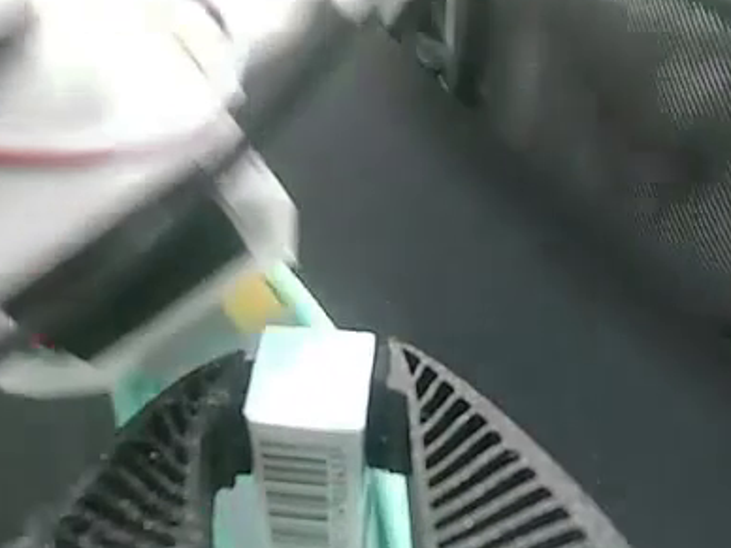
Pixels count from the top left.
Query: Could you work out the distance between the spot at x=487, y=262 and the eraser seen at x=308, y=451?
[A] 34.0 centimeters [B] 16.2 centimeters [C] 7.7 centimeters
Result: A
Query: How much is the distance from the spot at x=438, y=492 to the spot at x=106, y=155?
[A] 6.6 centimeters [B] 13.5 centimeters
Result: A
Query: What is the distance between the camera and the spot at x=438, y=492?
[A] 2.7 centimeters [B] 1.4 centimeters [C] 10.1 centimeters [D] 5.2 centimeters
Result: C
Query: Is it more than 20 centimeters from the camera to the eraser seen at x=308, y=451?
[A] No [B] Yes
Result: A
Query: What depth does the camera see the spot at x=641, y=535 at?
[A] 67.3 centimeters [B] 34.9 centimeters
Result: B
